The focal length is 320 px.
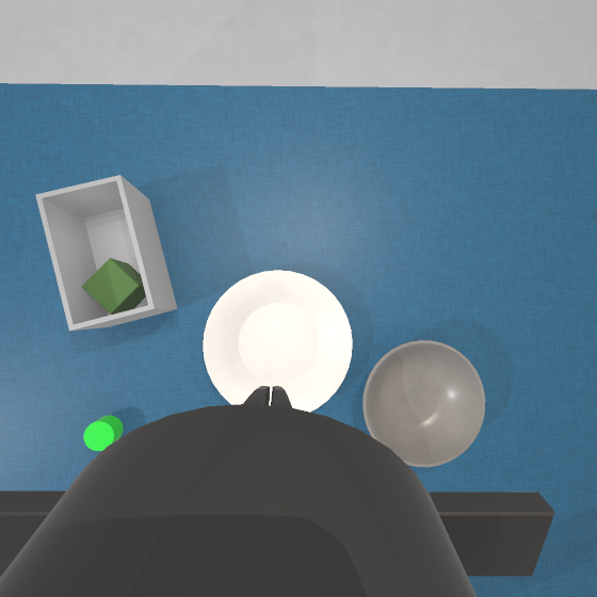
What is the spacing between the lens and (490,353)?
386mm

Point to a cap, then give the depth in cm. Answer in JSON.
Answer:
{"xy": [102, 433], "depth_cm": 33.9}

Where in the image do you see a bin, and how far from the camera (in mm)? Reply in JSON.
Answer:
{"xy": [98, 237], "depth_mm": 363}

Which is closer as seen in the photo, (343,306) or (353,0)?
(343,306)

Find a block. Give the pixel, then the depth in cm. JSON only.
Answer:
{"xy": [116, 287], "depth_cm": 32.3}

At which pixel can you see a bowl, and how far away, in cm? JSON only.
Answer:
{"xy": [424, 403], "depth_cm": 37.5}

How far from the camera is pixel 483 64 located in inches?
49.10

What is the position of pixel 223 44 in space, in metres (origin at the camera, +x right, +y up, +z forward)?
(-0.282, 0.954, 1.195)

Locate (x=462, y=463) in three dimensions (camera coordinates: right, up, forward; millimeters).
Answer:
(195, -196, 379)

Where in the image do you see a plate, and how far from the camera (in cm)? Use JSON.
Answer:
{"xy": [278, 339], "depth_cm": 36.9}

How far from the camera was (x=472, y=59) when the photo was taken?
49.04 inches

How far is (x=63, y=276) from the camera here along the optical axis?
0.301 metres

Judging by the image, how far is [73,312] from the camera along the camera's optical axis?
0.301 meters

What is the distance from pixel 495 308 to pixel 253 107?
0.381 meters

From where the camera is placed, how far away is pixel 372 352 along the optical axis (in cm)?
37.8

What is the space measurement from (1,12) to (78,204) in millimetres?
1513

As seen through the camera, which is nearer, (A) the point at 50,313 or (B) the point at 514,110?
(A) the point at 50,313

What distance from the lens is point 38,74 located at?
1.154m

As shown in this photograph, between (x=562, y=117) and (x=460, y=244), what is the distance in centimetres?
21.3

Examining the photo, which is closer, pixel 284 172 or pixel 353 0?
pixel 284 172

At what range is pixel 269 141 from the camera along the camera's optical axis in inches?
15.01

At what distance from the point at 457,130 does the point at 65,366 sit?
0.542m
